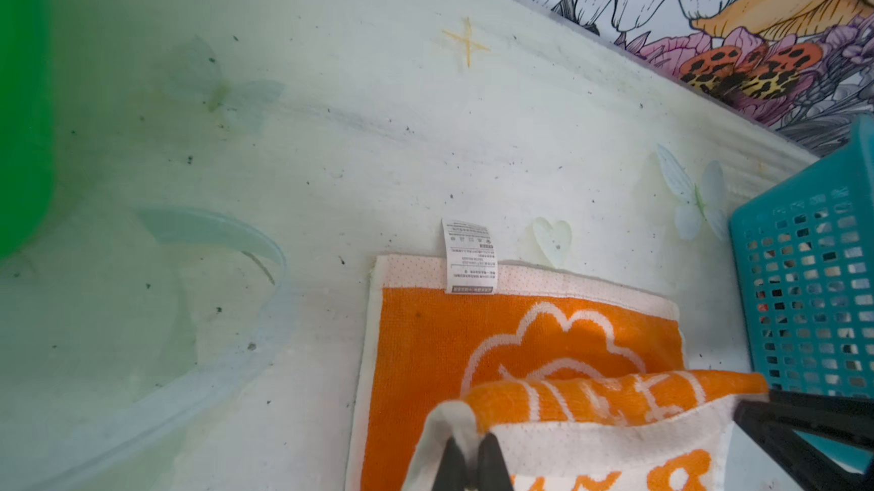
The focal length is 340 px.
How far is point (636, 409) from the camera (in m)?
0.168
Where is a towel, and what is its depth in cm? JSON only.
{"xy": [557, 356], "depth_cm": 21.4}
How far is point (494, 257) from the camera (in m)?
0.207
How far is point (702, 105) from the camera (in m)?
0.356
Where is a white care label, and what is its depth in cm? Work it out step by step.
Pixel: (472, 263)
Opposite edges: (468, 222), (472, 293)
Apparent span = sqrt((472 - 468)**2 + (293 - 222)**2) = 71 px
Real span ~ 4.0 cm
Distance from the camera = focal length * real span / apparent span = 340 * 4.0 / 71 = 19.2 cm
